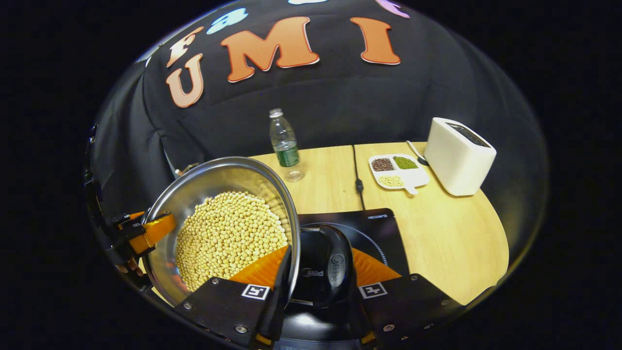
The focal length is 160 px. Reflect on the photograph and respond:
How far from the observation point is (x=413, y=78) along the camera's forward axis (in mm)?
382

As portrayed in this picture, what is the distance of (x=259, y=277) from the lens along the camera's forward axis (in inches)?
3.07

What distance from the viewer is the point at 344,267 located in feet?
0.30

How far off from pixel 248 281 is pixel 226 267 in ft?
0.38

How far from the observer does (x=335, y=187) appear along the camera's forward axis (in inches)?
15.67

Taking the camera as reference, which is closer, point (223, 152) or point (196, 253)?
point (196, 253)

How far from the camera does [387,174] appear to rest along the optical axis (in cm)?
38.0

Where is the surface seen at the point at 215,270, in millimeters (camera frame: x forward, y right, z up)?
(142, -130, -138)

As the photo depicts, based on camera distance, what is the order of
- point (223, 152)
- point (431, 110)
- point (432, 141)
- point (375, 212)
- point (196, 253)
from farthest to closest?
1. point (223, 152)
2. point (431, 110)
3. point (432, 141)
4. point (375, 212)
5. point (196, 253)

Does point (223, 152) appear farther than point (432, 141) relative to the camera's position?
Yes

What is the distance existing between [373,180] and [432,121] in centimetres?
27.8

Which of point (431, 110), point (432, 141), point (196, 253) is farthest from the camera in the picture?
point (431, 110)

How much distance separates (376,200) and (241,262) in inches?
12.00

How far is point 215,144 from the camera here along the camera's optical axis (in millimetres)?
676

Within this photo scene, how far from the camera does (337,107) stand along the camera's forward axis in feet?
1.75

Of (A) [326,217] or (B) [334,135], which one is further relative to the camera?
(B) [334,135]

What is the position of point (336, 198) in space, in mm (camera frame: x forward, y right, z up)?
(367, 58, -52)

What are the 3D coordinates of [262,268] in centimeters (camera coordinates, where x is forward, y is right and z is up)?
(9.1, -3.6, -7.3)

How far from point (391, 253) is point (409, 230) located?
94 mm

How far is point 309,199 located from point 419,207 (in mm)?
266

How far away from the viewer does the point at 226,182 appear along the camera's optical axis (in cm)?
21.6

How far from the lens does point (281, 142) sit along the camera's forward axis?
37.1cm

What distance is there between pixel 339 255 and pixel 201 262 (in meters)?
0.20
